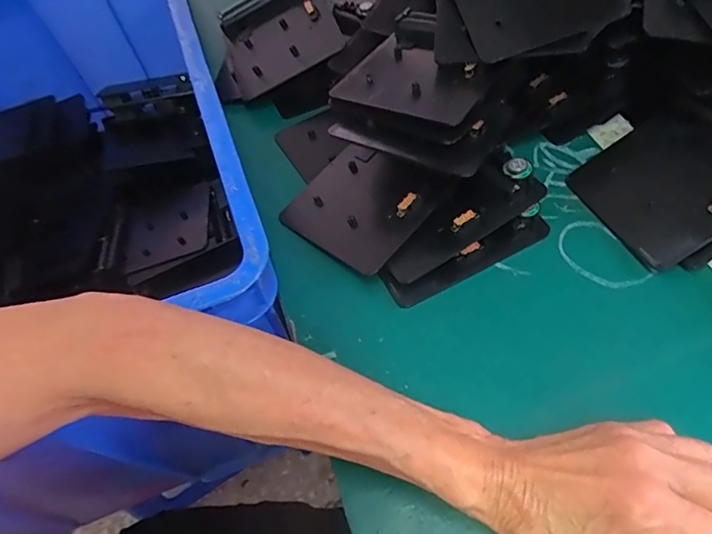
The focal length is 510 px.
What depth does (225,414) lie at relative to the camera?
0.818 ft

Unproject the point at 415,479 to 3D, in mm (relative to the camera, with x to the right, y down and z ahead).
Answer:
(30, 106, 253)

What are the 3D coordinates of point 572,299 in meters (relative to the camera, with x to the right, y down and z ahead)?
(0.155, 0.023, 0.355)

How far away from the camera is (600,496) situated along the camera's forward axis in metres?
0.225

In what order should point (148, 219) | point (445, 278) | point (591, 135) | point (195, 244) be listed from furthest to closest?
1. point (148, 219)
2. point (195, 244)
3. point (591, 135)
4. point (445, 278)

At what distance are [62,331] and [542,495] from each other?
0.237 meters

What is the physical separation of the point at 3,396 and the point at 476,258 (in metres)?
0.288

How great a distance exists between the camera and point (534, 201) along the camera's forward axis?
1.216 feet

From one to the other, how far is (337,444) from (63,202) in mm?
601

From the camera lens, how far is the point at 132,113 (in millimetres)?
746

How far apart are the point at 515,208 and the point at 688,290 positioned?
5.23 inches

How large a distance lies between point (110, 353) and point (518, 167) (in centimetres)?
28.7

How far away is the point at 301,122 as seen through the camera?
19.47 inches

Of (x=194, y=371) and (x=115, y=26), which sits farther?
(x=115, y=26)

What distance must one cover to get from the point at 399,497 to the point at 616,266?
0.222 m

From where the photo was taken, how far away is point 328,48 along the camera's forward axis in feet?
1.558

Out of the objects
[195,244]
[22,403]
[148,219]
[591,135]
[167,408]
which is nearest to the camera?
[22,403]

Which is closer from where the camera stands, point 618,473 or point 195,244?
point 618,473

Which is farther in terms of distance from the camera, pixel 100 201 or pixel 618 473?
pixel 100 201

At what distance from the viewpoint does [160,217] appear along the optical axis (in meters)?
0.634

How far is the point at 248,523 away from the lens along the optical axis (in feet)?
1.479

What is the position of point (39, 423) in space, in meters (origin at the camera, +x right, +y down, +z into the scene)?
(-0.137, 0.068, 0.230)

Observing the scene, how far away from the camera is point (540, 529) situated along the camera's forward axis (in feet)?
0.772
